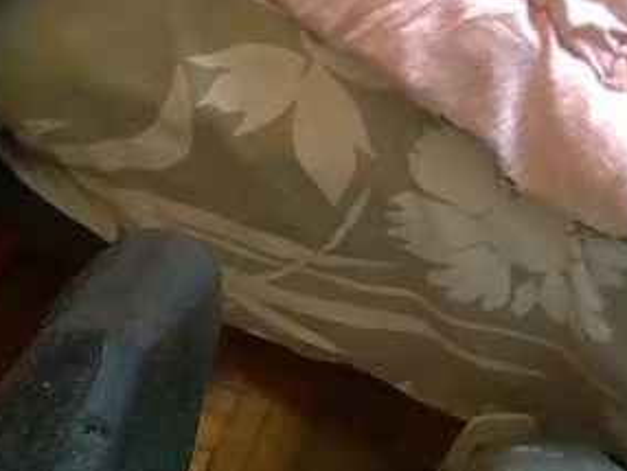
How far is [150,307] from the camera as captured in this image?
0.259 feet

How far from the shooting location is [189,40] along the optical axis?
1.083 ft

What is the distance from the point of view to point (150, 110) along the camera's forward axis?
348 mm

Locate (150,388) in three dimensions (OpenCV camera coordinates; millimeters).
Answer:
(-13, 12, 70)

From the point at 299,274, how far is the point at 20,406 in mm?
326

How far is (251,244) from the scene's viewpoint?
1.263 feet

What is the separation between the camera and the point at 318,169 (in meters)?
0.34

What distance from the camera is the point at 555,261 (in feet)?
1.07

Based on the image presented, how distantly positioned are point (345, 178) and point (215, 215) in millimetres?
70

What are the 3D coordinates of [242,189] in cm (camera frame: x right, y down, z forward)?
(-2.9, -1.8, 35.7)

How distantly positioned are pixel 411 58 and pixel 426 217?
7.0 centimetres

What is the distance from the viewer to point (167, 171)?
368mm

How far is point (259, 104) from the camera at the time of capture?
332 millimetres

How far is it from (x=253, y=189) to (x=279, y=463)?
39.3 cm

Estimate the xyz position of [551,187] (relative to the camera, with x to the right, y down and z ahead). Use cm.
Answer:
(7.7, -1.5, 28.5)

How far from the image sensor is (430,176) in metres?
0.32

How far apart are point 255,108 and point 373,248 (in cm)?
7.5

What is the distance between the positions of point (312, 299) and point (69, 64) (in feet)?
0.47
